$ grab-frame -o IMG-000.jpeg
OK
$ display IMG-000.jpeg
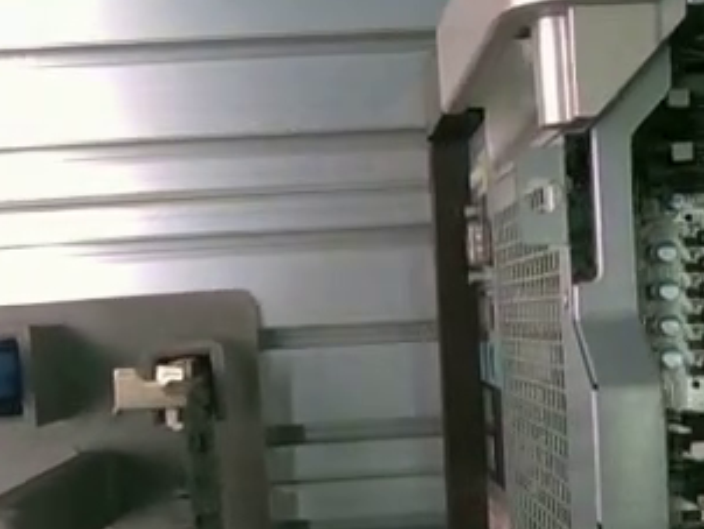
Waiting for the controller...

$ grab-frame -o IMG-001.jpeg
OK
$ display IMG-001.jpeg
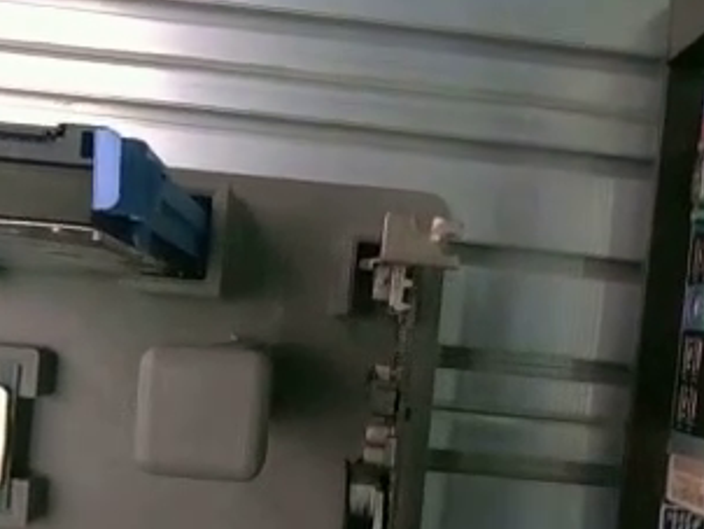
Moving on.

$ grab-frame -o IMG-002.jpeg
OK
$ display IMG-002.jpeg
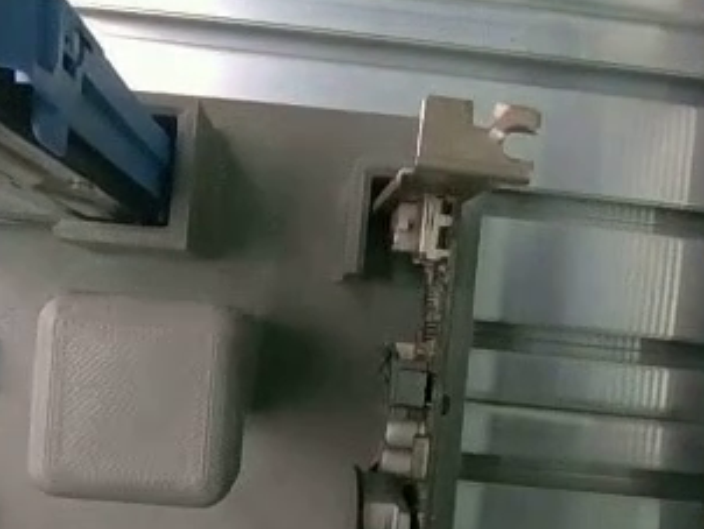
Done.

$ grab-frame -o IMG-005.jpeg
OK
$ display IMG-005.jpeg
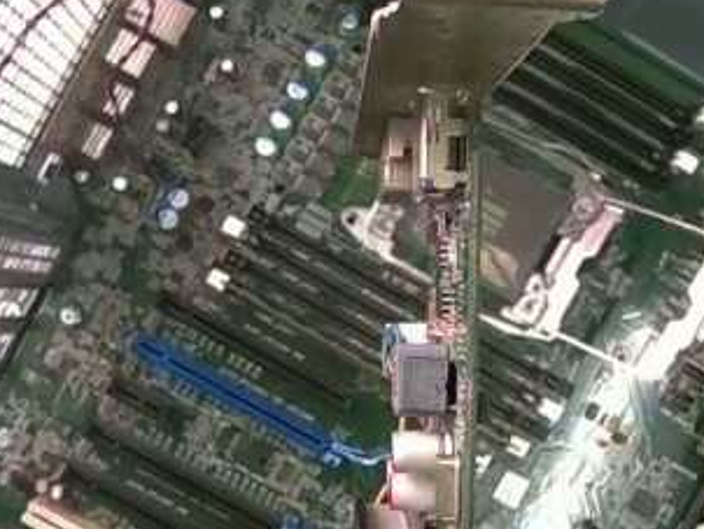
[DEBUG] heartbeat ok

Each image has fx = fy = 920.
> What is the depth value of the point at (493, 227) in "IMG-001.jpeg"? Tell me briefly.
Around 0.353 m.
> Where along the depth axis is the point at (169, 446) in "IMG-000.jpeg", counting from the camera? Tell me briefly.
0.367 m, roughly.
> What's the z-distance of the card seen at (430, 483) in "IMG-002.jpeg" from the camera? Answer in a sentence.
It's 0.188 m away.
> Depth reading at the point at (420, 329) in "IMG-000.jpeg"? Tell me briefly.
0.379 m.
